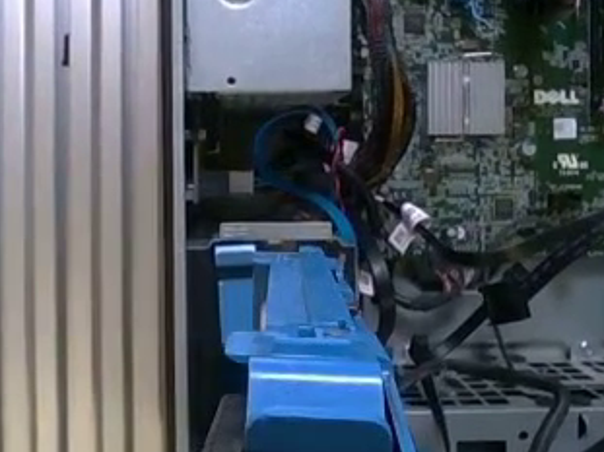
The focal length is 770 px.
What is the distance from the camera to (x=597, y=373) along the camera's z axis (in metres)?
0.442

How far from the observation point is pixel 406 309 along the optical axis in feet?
1.461

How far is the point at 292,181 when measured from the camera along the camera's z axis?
1.186ft

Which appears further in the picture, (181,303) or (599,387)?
(599,387)

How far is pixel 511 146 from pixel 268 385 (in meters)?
0.357

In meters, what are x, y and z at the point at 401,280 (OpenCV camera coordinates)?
(0.056, 0.031, 0.452)

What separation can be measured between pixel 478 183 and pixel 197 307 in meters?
0.207

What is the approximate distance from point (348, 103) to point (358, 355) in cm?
27.7

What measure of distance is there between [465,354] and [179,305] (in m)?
0.226

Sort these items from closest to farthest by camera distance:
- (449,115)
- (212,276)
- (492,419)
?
(212,276), (492,419), (449,115)

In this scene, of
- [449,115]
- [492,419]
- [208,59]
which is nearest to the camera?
[208,59]

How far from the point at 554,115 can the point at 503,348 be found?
0.443ft

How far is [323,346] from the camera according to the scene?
14.2cm

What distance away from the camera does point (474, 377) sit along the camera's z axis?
420 mm

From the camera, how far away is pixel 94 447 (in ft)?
1.496

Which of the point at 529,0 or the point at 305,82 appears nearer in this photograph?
the point at 305,82

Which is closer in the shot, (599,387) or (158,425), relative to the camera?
(599,387)

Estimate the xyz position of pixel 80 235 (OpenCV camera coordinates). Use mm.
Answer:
(-131, 6, 447)

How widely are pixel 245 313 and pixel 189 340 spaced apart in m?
0.025

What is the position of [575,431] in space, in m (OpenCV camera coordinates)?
(0.129, 0.097, 0.378)

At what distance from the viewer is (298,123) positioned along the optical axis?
36.3 centimetres

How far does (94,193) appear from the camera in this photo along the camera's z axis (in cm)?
44.6

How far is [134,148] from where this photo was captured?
0.448 m
